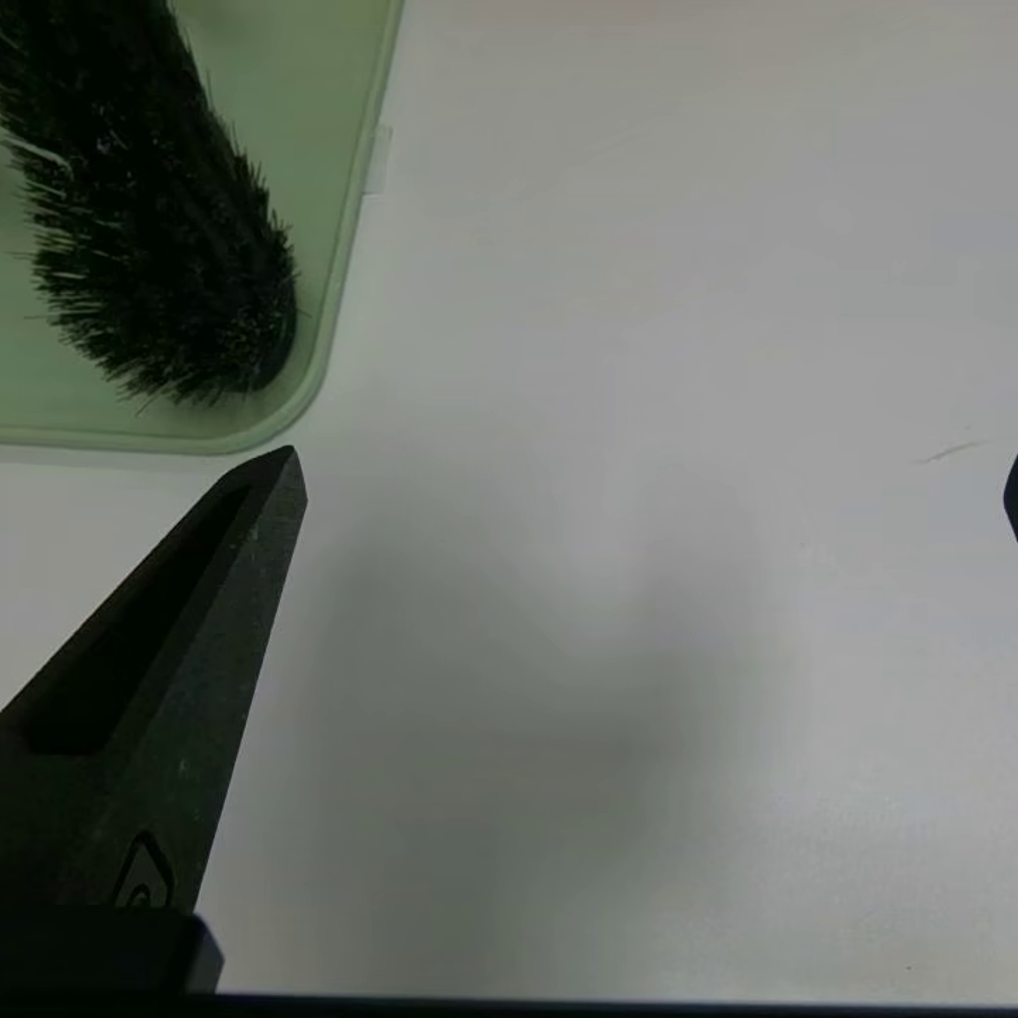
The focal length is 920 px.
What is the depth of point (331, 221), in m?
0.322
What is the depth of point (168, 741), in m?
0.078
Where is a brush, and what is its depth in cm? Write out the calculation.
Position in the image: (160, 263)
Endpoints: (31, 220), (244, 157)
Size in the image = √((244 - 31)² + (220 - 157)²) = 222 px
Actual size ≈ 5.9 cm
Distance = focal length × actual size / size in the image = 920 × 5.9 / 222 = 24.5 cm
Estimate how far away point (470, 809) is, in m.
0.254
